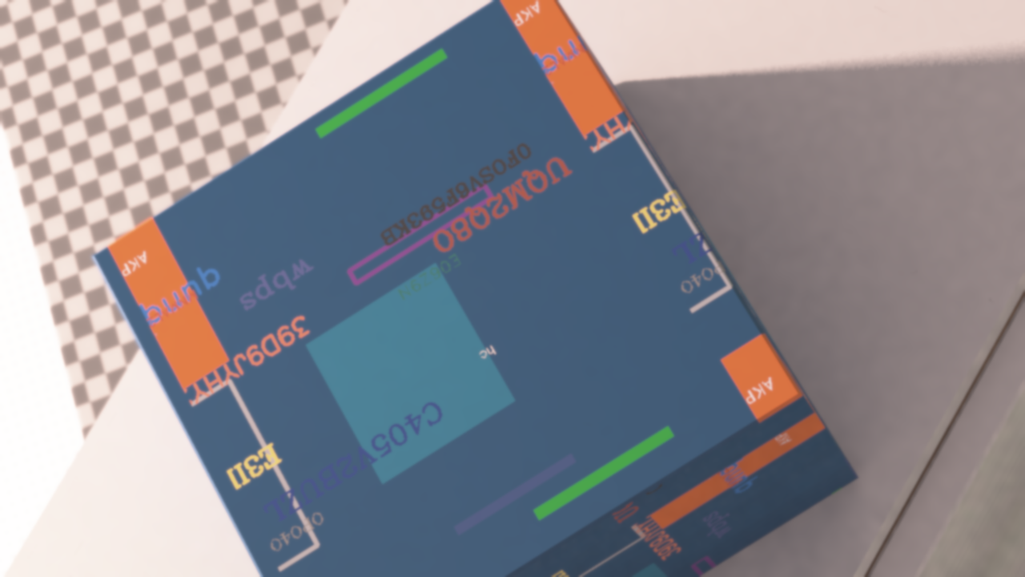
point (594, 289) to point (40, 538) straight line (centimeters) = 20
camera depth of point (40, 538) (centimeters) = 91
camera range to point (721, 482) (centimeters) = 81
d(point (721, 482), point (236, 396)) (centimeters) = 12
